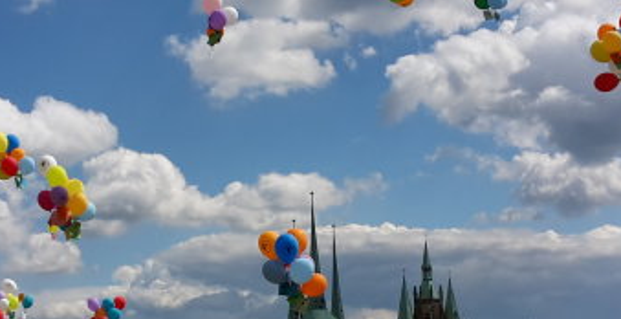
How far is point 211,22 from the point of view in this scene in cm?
1956

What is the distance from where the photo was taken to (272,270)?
18.9 m

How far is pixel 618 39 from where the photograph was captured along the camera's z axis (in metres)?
16.3

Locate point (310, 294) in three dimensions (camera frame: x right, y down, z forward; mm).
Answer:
(0, 2462, 19445)

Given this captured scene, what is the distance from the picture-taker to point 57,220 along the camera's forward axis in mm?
21490

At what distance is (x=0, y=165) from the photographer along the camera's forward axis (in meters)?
21.2

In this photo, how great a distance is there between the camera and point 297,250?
18880 millimetres

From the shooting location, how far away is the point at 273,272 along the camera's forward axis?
744 inches

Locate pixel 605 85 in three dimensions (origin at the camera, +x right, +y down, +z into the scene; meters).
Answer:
(4.50, -1.13, 16.68)

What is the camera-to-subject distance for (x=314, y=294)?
764 inches

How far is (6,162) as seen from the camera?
2117 centimetres
